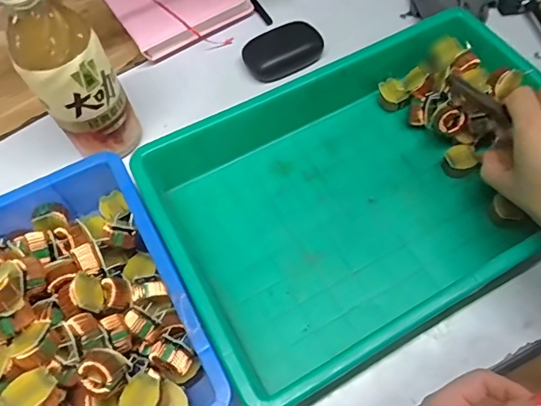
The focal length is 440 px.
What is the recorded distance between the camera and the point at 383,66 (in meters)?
0.450

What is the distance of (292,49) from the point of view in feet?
1.624

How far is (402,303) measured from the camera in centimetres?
36.5

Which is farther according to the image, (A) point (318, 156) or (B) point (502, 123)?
(A) point (318, 156)

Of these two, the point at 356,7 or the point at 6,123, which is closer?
the point at 6,123

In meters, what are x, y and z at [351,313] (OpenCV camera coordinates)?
(0.068, 0.094, 0.365)

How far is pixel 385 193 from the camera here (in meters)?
0.422

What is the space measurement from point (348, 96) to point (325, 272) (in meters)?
0.185

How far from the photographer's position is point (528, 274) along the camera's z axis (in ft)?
1.223

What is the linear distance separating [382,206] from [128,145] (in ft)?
0.845

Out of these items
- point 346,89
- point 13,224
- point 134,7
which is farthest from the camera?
point 134,7

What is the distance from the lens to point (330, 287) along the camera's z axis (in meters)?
0.376

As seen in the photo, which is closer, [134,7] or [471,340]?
[471,340]

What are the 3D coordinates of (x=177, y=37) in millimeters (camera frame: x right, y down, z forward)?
(-105, -188, 507)

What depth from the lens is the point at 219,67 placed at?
19.62 inches

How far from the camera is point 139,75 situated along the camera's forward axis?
0.504 metres

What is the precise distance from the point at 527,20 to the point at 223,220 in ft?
1.430

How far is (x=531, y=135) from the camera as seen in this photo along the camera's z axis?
30.2cm

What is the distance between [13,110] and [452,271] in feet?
1.557

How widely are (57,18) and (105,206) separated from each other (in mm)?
157

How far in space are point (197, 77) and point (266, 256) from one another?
23.0 centimetres

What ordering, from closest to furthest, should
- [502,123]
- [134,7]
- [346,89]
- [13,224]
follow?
1. [502,123]
2. [13,224]
3. [346,89]
4. [134,7]

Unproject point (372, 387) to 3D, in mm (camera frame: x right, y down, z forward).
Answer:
(80, 145, 336)
